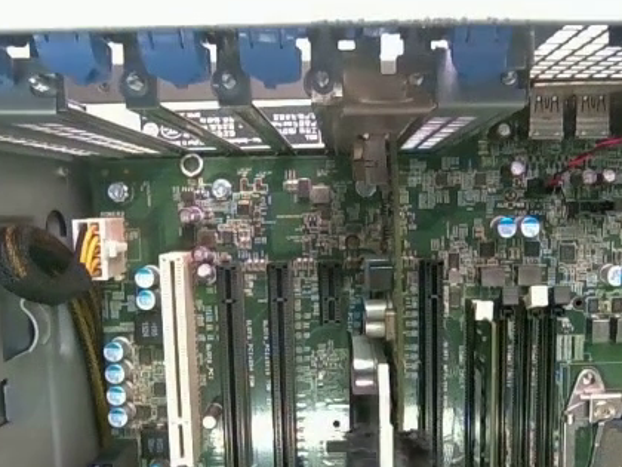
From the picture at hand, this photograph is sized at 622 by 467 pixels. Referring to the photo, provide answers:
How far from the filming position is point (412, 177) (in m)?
0.236

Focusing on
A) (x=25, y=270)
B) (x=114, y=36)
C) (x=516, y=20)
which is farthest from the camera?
(x=25, y=270)

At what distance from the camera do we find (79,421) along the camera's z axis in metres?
0.234

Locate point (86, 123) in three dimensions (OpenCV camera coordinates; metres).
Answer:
(-0.057, -0.028, 0.156)

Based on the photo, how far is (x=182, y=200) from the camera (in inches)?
9.49

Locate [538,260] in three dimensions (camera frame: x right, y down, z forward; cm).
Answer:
(9.4, 1.1, 23.4)

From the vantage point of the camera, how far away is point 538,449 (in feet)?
0.771

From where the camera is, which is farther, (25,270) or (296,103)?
(25,270)

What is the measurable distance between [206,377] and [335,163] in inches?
4.04

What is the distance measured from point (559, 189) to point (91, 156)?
18.2 cm

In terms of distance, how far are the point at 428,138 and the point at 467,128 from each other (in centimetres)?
2.3

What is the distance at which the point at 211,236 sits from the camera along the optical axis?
0.789ft

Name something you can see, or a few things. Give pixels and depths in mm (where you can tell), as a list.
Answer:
- gpu (385, 396)
- motherboard (479, 217): 235 mm

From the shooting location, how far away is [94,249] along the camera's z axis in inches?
8.56

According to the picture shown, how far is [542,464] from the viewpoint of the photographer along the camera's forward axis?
9.26 inches

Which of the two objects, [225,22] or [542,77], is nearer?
[225,22]

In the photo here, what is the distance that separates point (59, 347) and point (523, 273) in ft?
0.602

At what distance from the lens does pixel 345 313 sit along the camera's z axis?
23.9cm
